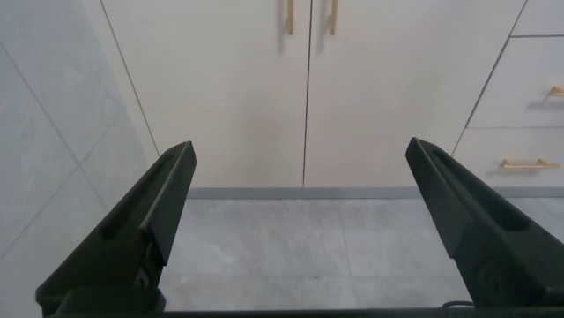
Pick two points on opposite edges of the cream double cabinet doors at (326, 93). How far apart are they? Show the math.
True size ≈ 80.7 cm
Opposite edges: (137, 93), (479, 93)
Apparent size = 479 - 137 = 342 px
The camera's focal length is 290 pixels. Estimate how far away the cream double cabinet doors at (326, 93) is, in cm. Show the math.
Depth = focal length · true size / apparent size = 290 · 80.7 / 342 = 68.4 cm
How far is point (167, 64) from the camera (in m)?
0.635
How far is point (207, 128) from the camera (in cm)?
75.0
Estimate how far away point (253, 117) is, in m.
0.728
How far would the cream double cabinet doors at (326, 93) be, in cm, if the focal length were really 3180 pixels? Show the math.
Depth = focal length · true size / apparent size = 3180 · 80.7 / 342 = 750.4 cm
